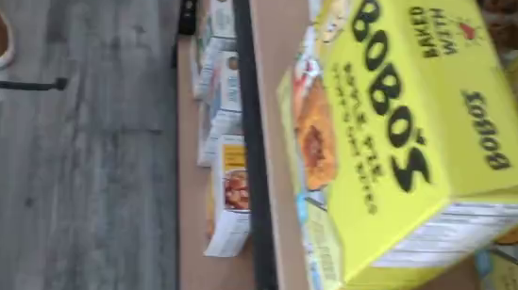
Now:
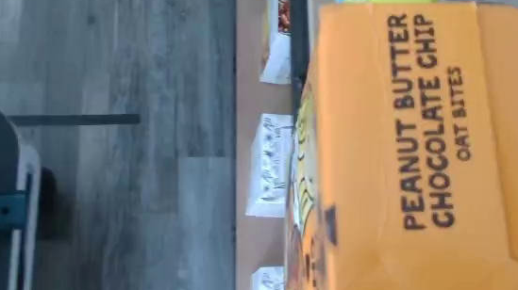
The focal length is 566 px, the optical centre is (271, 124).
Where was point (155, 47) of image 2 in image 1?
[95, 226]
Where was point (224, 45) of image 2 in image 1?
[166, 220]
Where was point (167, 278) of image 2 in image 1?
out of view
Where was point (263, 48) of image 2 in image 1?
[207, 221]
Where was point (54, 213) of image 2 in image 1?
out of view
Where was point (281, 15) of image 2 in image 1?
[227, 193]
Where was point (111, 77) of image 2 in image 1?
[48, 260]
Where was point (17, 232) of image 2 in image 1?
out of view
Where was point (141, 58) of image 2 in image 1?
[80, 238]
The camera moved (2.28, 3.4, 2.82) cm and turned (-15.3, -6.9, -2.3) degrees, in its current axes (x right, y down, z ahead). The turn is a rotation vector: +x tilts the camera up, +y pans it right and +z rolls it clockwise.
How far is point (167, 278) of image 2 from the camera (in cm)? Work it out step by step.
Match in image 1: out of view, so can't triangulate
Depth by eye ≈ 96.1 cm
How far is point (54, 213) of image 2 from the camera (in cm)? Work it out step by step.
Match in image 1: out of view, so can't triangulate
Depth by eye ≈ 97.5 cm
